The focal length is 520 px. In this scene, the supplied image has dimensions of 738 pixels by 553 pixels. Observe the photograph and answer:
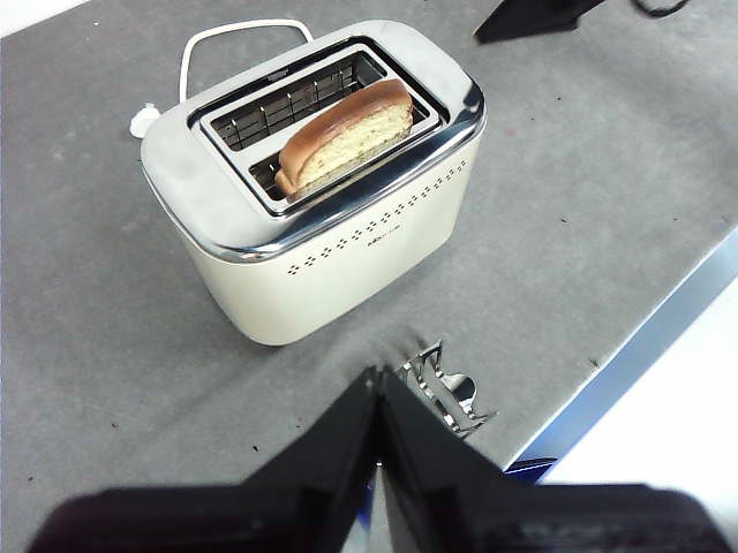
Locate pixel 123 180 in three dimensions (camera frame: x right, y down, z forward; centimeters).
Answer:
(-27.7, -10.6, 57.6)

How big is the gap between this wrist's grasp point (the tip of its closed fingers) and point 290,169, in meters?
0.239

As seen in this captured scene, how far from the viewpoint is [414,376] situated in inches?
19.12

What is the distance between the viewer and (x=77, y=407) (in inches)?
18.15

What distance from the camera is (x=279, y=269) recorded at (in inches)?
14.03

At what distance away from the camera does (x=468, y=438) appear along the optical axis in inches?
18.24

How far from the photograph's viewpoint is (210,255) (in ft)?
1.114

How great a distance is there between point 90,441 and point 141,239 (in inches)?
8.00

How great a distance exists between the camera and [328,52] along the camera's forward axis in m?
0.427

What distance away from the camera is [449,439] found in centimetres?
9.2

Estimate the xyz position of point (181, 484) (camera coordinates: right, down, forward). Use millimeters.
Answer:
(-162, 172, 436)

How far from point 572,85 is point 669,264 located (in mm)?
268

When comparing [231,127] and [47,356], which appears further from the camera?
[47,356]

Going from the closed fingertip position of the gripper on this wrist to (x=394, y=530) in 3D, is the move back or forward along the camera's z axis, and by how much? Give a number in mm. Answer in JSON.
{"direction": "back", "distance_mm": 29}

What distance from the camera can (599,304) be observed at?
529 millimetres

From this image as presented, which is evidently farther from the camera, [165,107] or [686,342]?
[165,107]

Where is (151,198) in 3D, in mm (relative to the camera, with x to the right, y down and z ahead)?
(-243, -85, 566)

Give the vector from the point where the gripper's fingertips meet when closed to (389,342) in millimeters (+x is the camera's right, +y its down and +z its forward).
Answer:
(11, 36, 369)

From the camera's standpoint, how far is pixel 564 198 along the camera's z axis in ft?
1.934

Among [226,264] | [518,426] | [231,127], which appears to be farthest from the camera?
[518,426]

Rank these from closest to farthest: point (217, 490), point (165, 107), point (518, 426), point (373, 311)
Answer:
point (217, 490)
point (518, 426)
point (373, 311)
point (165, 107)

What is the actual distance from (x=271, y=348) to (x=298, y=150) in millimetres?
222

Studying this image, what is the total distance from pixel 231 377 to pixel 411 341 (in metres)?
0.170

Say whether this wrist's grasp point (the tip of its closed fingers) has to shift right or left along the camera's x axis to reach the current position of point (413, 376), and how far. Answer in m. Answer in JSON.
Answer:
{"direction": "right", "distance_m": 0.033}

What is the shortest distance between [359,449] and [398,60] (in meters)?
0.386

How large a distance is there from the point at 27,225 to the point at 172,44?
0.967ft

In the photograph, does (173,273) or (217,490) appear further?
(173,273)
